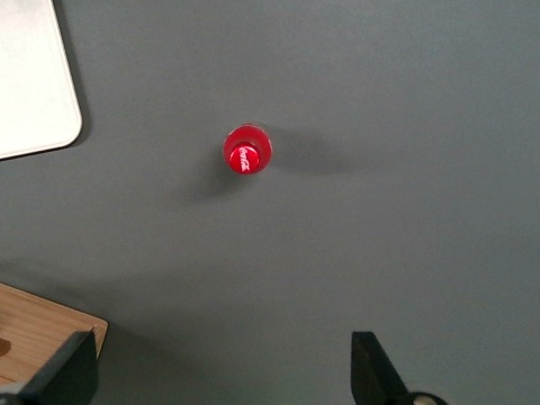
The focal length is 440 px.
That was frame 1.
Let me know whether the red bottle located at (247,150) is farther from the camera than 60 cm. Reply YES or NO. NO.
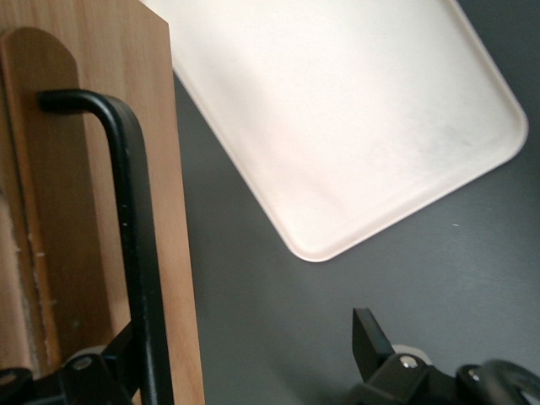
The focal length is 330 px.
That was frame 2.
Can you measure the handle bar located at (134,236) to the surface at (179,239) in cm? About 9.2 cm.
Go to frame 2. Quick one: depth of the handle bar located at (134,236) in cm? About 11.2 cm.
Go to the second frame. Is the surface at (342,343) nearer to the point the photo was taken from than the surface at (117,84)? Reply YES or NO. NO.
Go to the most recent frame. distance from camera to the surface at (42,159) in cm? About 11.4 cm.
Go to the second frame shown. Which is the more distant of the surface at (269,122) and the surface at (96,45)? The surface at (269,122).
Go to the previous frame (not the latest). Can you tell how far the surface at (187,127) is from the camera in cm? About 56.6 cm.
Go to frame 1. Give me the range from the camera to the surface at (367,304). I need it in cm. About 62.2 cm.
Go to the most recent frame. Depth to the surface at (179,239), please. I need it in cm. About 20.2 cm.
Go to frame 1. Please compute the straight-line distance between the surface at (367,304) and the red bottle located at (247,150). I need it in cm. About 32.8 cm.
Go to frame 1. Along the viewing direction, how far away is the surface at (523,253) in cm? About 61.2 cm.
